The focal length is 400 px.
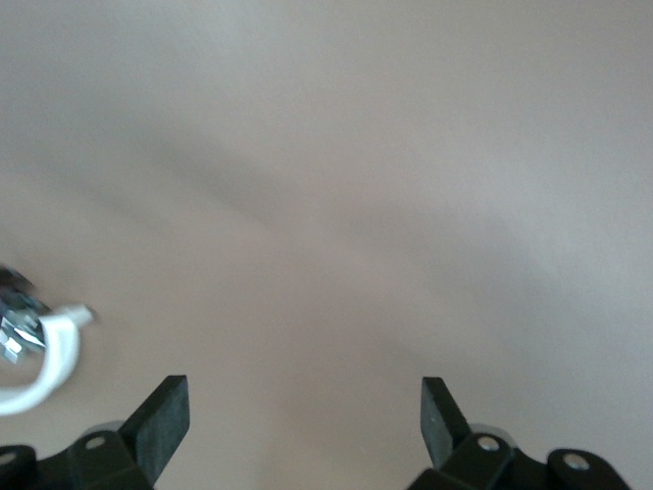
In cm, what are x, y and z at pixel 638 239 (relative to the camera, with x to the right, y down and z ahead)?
(25.1, -0.8, 31.9)

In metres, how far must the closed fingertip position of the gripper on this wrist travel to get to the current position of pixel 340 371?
0.207

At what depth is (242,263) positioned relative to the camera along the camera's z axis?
338mm

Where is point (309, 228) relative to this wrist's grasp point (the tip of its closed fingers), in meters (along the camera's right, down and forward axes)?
(-0.006, -0.080, 0.163)

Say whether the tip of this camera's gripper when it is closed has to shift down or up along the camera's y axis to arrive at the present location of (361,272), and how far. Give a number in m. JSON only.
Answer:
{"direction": "up", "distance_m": 0.043}

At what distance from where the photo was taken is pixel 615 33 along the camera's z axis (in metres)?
0.278

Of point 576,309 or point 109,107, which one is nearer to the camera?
point 109,107

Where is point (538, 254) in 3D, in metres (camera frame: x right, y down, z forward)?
(0.173, 0.004, 0.327)

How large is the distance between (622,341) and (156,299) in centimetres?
41.5

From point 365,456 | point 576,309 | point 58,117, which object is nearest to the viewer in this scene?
point 58,117

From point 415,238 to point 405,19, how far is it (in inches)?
6.39

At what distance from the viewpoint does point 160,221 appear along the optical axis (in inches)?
12.97

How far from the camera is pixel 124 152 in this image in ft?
1.030

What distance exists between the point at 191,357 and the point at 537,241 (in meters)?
0.320

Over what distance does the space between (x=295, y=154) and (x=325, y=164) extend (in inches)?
0.99

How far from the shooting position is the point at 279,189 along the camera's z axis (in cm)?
31.9

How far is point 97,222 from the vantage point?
331 millimetres

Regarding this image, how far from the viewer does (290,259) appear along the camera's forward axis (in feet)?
1.100

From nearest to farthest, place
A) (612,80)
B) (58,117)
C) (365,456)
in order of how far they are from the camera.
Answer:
(612,80), (58,117), (365,456)

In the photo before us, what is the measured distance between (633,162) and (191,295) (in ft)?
1.230

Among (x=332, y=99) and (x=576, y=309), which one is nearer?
(x=332, y=99)

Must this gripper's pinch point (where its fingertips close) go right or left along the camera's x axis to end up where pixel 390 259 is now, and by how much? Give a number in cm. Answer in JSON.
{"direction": "right", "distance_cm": 6.1}

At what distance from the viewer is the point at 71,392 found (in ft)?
1.247

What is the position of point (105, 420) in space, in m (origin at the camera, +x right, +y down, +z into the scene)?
(-0.222, 0.169, 0.389)

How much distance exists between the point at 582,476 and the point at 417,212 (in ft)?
0.802

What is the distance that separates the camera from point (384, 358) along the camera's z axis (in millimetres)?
360

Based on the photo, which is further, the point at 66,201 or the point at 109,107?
the point at 66,201
